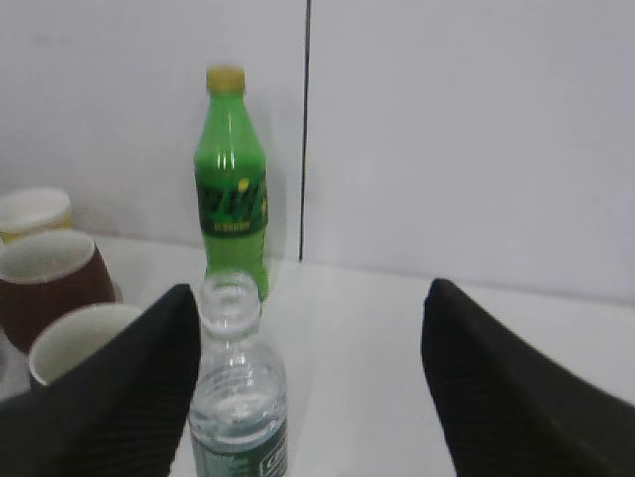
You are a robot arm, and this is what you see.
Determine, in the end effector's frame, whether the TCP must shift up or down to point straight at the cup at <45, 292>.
down
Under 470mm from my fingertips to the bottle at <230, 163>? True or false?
True.
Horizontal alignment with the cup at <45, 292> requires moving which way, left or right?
left
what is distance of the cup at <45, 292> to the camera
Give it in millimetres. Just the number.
367
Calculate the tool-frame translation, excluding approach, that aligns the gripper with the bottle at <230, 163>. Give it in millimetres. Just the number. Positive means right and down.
-59, 40
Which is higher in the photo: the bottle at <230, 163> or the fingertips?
The bottle at <230, 163>.
